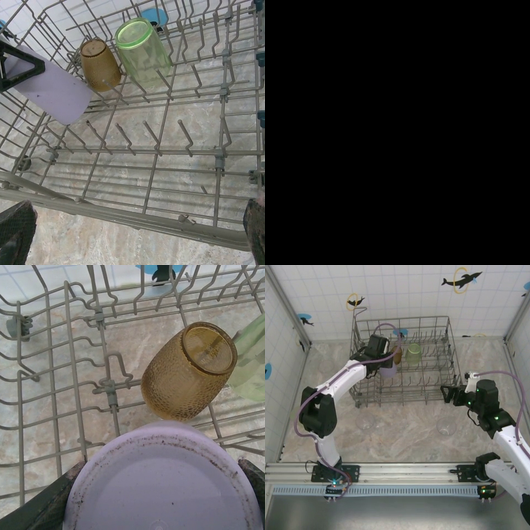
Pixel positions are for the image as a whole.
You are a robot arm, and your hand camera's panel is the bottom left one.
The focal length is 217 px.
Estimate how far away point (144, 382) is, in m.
0.21
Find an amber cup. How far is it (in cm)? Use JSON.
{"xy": [177, 384], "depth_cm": 17.5}
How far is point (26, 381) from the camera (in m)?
0.29
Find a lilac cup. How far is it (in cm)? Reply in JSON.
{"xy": [160, 485], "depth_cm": 7.3}
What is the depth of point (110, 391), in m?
0.25
